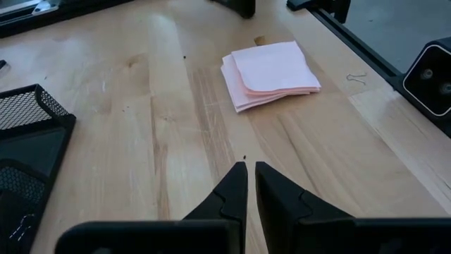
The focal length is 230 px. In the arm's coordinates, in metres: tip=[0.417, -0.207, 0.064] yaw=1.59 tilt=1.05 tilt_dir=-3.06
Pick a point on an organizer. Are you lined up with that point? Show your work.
Organizer: at (36, 122)
Going straight down, the gripper lands at: (253, 217)
Gap right in the image ~ -0.228 m
Gap up in the image ~ 0.109 m
Image right, in the arm's axes = (cos(yaw), sin(yaw)) = (cos(1.59), sin(1.59)) = (-0.019, 1.000)
Image up, in the arm's axes = (-sin(yaw), cos(yaw)) = (-1.000, -0.019)
Move = gap right * image right + gap up * image up = -0.228 * (-0.019, 1.000) + 0.109 * (-1.000, -0.019) = (-0.105, -0.230) m
Target = tip + move = (0.417, -0.207) + (-0.105, -0.230) = (0.312, -0.437) m
Distance to move = sqrt((-0.105)**2 + (-0.230)**2) = 0.253 m
Lined up (within 0.02 m)? 0.253 >= 0.02, so no
